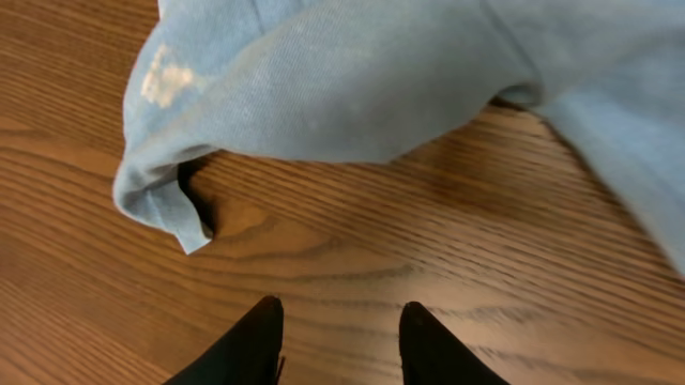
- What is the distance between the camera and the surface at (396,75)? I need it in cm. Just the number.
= 10.4
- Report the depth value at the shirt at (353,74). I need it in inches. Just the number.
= 4.0
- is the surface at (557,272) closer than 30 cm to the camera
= yes
